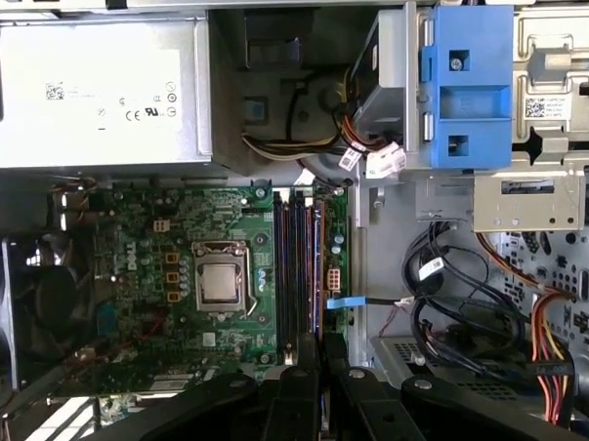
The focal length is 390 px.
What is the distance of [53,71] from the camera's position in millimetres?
210

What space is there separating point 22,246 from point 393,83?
23.6 cm

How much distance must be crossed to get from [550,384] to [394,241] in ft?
0.57

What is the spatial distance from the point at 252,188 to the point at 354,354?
190 mm

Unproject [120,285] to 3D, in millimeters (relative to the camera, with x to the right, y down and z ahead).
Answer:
(-165, 62, 362)

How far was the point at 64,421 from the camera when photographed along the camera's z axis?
1.052 feet

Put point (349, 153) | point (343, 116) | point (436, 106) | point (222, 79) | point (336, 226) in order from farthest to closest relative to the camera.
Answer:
point (336, 226) → point (349, 153) → point (343, 116) → point (222, 79) → point (436, 106)

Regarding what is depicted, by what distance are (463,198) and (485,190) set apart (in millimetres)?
107

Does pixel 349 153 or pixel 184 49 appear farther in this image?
pixel 349 153

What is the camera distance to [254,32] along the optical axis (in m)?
0.21

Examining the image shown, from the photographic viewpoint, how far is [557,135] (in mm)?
205

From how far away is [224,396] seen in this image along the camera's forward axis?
0.322 ft

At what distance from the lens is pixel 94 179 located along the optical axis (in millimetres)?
318

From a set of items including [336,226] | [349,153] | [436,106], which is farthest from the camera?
[336,226]

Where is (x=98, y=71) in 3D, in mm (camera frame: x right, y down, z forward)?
(-107, -81, 210)

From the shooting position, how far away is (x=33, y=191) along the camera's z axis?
0.897ft

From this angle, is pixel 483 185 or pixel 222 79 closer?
pixel 483 185

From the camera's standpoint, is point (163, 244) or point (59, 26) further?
point (163, 244)

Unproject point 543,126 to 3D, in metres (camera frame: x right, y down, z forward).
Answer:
(0.134, -0.051, 0.209)

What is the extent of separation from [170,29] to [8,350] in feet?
0.69

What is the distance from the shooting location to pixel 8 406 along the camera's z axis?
0.24m

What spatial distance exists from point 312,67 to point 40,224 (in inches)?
10.18

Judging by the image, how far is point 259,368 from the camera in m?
0.36
